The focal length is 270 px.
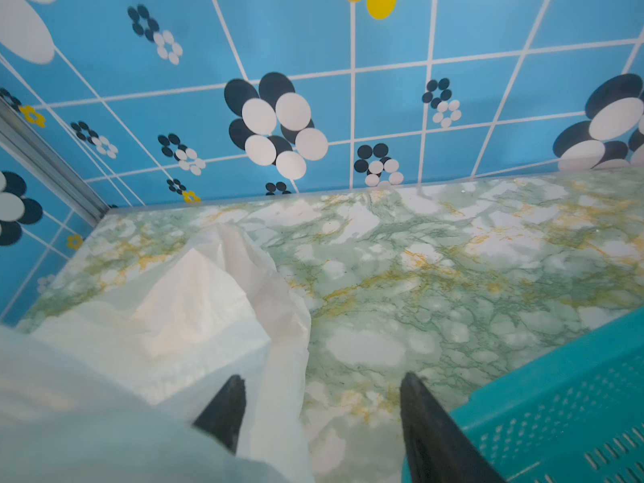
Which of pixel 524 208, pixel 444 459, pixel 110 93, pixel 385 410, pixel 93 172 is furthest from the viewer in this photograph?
pixel 93 172

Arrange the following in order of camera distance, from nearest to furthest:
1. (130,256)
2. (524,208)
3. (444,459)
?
1. (444,459)
2. (524,208)
3. (130,256)

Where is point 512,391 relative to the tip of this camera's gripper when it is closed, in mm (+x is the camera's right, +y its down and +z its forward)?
(116, 37, 70)

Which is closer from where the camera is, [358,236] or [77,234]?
[358,236]

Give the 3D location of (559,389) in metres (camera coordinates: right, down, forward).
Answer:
(0.145, 0.085, 0.167)

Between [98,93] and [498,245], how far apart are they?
62.3cm

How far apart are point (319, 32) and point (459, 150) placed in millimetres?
261

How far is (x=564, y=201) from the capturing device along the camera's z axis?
36.0 cm

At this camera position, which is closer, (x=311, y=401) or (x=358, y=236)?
(x=311, y=401)

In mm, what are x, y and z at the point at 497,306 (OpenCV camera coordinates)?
(191, 67, 298)

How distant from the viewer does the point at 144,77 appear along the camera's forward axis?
0.393m

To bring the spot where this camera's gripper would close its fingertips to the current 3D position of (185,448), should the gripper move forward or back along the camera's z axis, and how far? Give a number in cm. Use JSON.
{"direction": "back", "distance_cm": 3.7}

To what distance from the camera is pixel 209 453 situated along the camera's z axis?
0.204 ft

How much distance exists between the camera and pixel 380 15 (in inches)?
12.21

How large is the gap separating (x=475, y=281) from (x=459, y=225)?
3.23 inches

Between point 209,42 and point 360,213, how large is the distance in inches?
11.95

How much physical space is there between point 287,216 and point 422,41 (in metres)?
0.289

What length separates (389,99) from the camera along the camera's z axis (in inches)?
14.81

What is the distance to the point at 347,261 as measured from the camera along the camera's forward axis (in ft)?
1.223

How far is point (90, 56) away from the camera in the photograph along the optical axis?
380 mm

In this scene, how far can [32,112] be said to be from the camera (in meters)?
0.455

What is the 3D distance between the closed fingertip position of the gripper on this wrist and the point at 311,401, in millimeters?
212

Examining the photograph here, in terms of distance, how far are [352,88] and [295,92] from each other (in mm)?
82

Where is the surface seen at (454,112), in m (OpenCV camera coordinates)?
(0.187, -0.173, 0.378)

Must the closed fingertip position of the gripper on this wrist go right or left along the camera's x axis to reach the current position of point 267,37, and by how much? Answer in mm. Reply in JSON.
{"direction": "left", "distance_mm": 70}

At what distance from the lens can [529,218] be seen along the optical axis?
35.5cm
